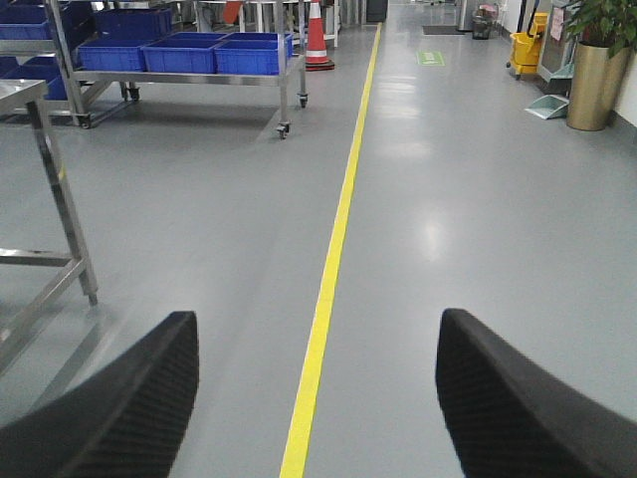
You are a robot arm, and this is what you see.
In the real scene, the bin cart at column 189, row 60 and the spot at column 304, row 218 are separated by 117 cm, point to point.
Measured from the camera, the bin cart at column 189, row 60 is 279 cm away.
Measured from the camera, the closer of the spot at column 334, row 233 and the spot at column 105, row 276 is the spot at column 105, row 276.
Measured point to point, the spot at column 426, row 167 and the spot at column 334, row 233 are 86 cm apart.
